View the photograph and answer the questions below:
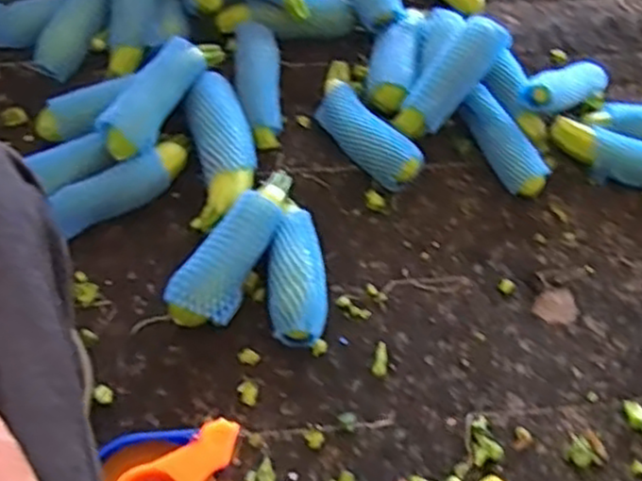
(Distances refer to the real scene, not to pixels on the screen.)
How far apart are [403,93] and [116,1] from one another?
47.6 cm

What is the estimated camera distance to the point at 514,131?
104.5 centimetres

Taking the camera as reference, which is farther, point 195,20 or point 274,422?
point 195,20

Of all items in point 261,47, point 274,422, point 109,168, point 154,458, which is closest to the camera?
point 154,458

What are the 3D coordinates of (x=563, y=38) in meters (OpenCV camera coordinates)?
(0.409, -0.343, 1.224)

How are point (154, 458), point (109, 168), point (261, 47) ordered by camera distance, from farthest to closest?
point (261, 47) → point (109, 168) → point (154, 458)

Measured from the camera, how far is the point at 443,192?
1.056m

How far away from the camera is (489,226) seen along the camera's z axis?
102.9 centimetres

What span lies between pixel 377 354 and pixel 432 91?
388mm

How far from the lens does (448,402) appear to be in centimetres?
90.5

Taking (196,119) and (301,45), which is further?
(301,45)

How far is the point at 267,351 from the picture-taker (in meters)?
0.926

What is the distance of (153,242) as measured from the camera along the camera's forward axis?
98.5cm

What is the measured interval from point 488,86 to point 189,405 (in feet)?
2.030

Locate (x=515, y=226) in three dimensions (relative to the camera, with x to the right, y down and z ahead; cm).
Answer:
(27.4, -2.0, 103.5)

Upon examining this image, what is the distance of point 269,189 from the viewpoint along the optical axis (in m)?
0.970

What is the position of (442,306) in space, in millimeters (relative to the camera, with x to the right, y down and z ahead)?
(160, 87, 969)

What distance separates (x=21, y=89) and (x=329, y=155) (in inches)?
19.49

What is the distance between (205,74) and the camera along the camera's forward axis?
1051 millimetres

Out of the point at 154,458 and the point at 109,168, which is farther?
the point at 109,168

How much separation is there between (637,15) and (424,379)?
0.789 meters

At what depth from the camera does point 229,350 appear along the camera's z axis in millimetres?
917

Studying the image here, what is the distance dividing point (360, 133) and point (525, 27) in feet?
1.286
